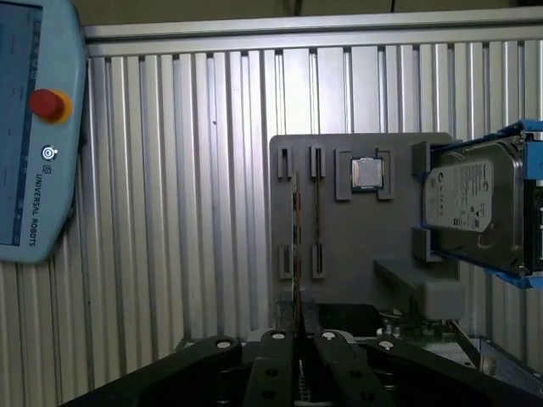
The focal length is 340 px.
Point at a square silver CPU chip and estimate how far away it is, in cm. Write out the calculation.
Location: (366, 169)
Opposite edges: (366, 157), (366, 189)
Span in pixels = 189 - 157 = 32 px
Actual span ≈ 3.5 cm
Depth = focal length · actual span / span in pixels = 340 · 3.5 / 32 = 37.2 cm
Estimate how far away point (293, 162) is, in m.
0.377
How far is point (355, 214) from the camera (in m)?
0.380
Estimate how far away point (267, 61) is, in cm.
38.2
